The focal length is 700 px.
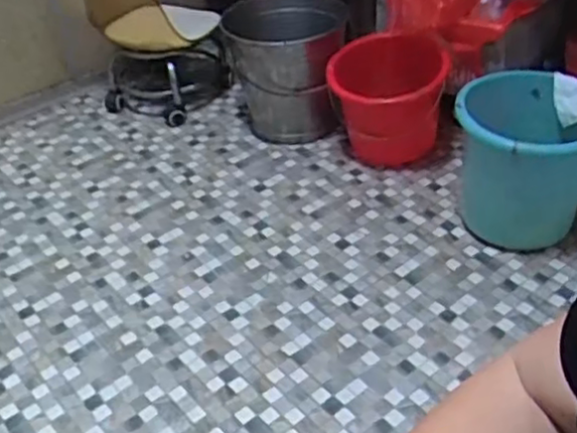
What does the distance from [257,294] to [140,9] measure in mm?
925

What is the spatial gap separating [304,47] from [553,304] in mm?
801

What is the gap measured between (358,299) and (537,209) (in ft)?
1.305

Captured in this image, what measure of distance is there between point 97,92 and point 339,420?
51.18 inches

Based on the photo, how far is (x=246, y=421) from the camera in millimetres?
1176

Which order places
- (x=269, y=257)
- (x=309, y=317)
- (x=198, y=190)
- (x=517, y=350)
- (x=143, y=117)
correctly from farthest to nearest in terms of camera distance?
(x=143, y=117) → (x=198, y=190) → (x=269, y=257) → (x=309, y=317) → (x=517, y=350)

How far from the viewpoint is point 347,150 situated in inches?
69.40

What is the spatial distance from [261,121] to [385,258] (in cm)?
55.7

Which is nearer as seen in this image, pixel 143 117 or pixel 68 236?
pixel 68 236

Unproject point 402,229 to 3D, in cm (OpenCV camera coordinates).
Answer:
(24.7, 2.9, 149.6)

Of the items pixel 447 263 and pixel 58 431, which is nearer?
pixel 58 431

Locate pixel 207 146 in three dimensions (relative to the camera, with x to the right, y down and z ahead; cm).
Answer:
(-21.1, -18.2, 182.0)

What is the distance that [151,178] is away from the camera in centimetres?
174.7

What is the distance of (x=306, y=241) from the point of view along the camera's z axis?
151.1cm

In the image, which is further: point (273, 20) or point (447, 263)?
point (273, 20)

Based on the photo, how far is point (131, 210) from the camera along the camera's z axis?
163.9cm

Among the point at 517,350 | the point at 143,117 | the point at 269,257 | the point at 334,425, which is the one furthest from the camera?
the point at 143,117

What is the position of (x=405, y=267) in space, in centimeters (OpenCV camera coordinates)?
(24.0, 10.5, 141.8)

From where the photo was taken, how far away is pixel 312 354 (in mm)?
1267

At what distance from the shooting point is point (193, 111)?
77.35 inches

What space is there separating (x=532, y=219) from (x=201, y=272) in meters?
0.686

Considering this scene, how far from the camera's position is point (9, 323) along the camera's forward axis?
4.585 feet

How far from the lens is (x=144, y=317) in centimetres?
138.0
